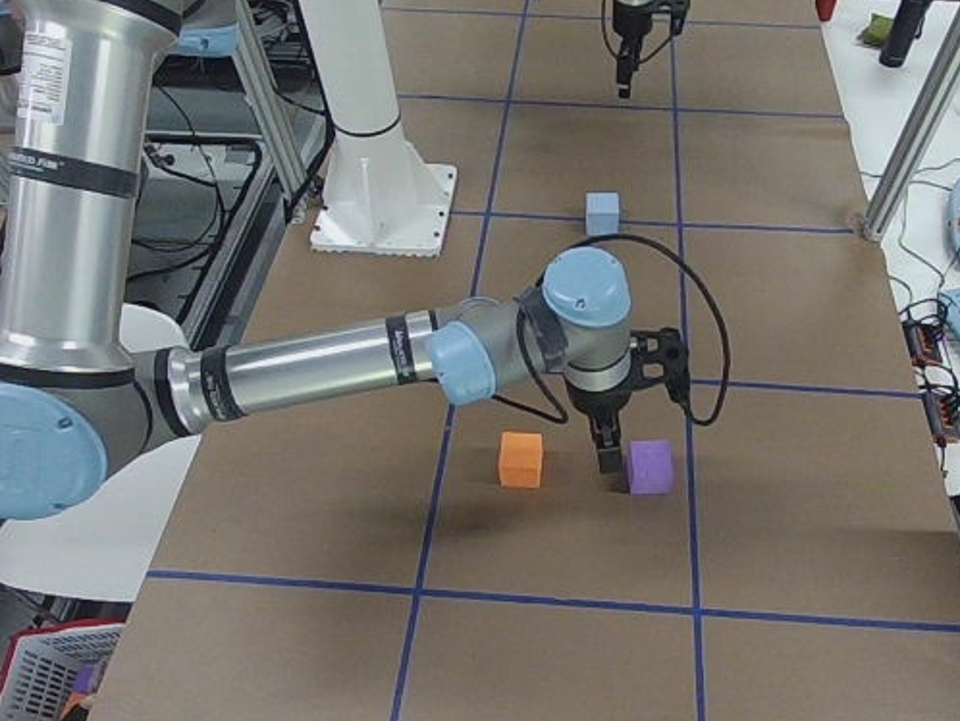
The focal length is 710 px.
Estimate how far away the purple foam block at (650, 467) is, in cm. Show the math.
Edge pixels: (650, 440), (650, 494)
True size ~ 8.5 cm
Size in pixels = 494 - 440 = 54 px
Depth = focal length * true size / size in pixels = 710 * 8.5 / 54 = 111.8 cm
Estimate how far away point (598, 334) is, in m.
0.656
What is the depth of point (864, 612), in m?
1.003
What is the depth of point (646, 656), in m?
0.968
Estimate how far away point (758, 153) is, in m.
1.596
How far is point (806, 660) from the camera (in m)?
0.965
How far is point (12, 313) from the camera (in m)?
0.559
